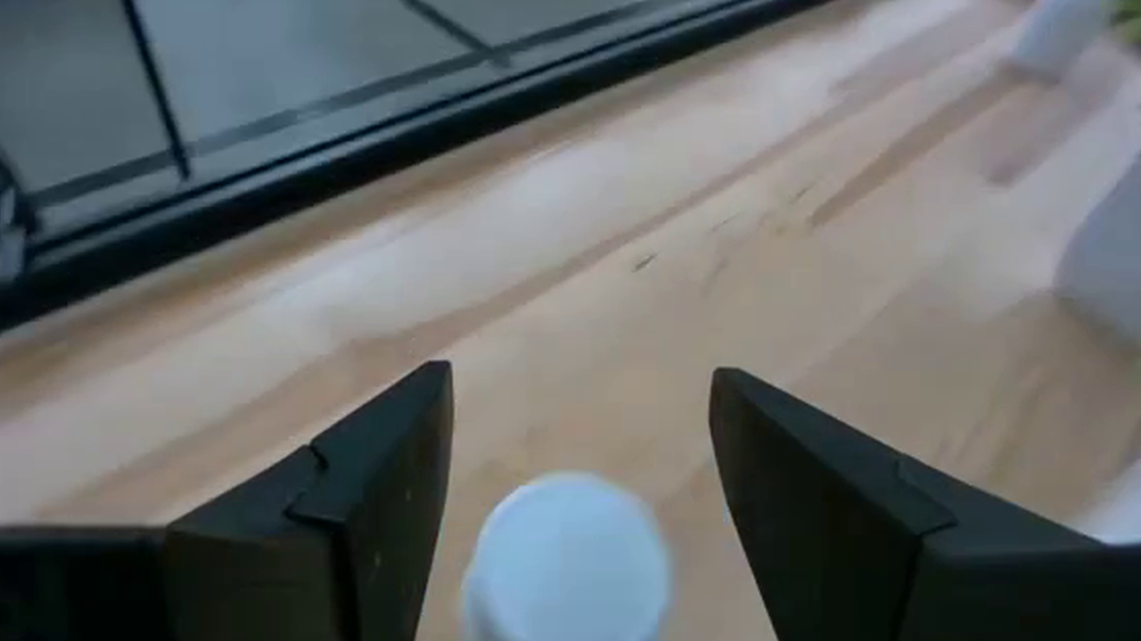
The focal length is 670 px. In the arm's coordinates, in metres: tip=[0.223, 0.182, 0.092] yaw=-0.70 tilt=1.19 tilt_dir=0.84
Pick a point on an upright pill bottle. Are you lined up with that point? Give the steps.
Upright pill bottle: at (568, 558)
Where the gripper would land if lowered vertically: (568, 504)
Error right in the image ≈ 0.000 m
Error up in the image ≈ -0.011 m
Image right, in the arm's axes = (cos(yaw), sin(yaw)) = (cos(-0.70), sin(-0.70)) = (0.765, -0.644)
Image up, in the arm's axes = (-sin(yaw), cos(yaw)) = (0.644, 0.765)
Move = error right × image right + error up × image up = 0.000 × (0.765, -0.644) + (-0.011) × (0.644, 0.765) = (-0.007, -0.008) m
Target = tip + move = (0.223, 0.182) + (-0.007, -0.008) = (0.216, 0.174) m
Distance to move = √((-0.007)² + (-0.008)²) = 0.011 m
Lined up (within 0.02 m)? 0.011 < 0.02, so yes
